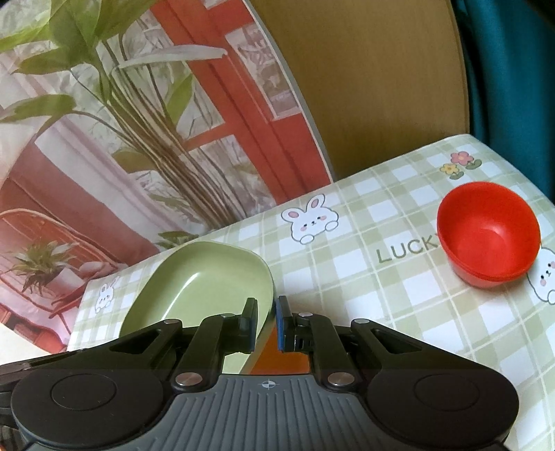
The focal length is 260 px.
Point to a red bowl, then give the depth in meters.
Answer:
(487, 231), 0.214 meters

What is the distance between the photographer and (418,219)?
0.941 ft

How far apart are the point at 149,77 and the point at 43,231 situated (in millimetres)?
425

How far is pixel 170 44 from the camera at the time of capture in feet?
0.821

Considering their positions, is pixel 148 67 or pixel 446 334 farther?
pixel 148 67

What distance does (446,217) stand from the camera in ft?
0.722

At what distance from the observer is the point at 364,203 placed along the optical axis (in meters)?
0.347

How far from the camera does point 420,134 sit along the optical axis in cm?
39.2

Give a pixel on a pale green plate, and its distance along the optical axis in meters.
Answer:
[198, 288], 0.220 meters

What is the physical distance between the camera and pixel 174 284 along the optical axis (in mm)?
228

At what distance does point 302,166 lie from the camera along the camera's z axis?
0.412 meters

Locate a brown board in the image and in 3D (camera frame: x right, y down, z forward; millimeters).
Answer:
[364,87], at (170, -263, 358)

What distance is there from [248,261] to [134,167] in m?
0.315

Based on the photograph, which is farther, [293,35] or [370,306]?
[293,35]

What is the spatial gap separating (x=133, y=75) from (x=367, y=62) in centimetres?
35.5

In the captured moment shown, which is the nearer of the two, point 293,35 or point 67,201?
point 293,35

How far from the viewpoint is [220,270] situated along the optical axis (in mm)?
215

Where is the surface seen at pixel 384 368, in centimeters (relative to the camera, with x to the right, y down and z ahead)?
(3.1, 3.3, 5.7)

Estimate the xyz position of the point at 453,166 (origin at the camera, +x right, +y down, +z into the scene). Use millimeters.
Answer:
(291, -118, 308)

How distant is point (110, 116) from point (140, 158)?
0.294 ft
